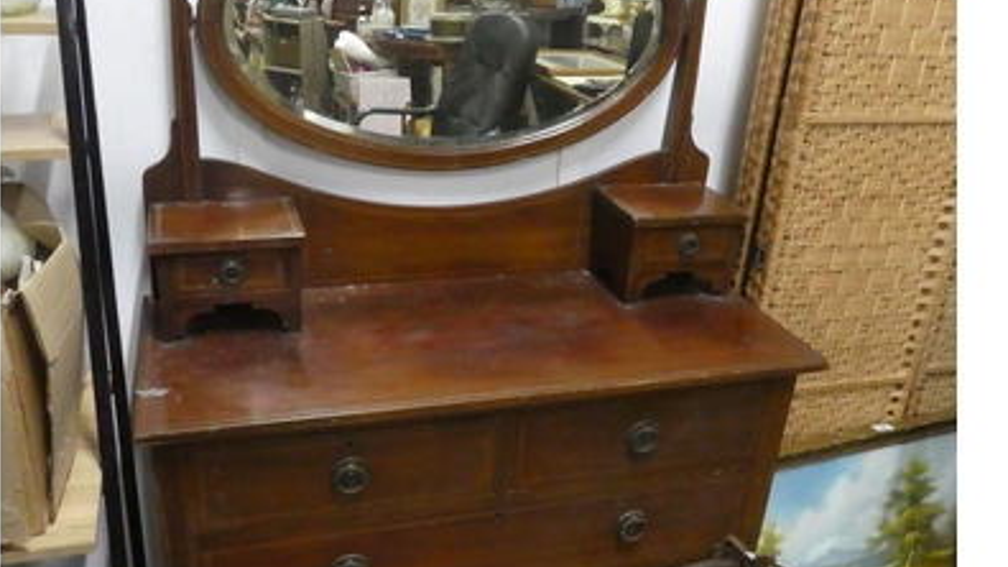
sensor-to-black metal pole located at (105, 320) distance = 1.9 m
distance from camera to the cardboard box = 1.7 m
the point at (547, 481) depth from viewpoint = 2.0 m
measured depth of the point at (412, 417) = 1.9 m
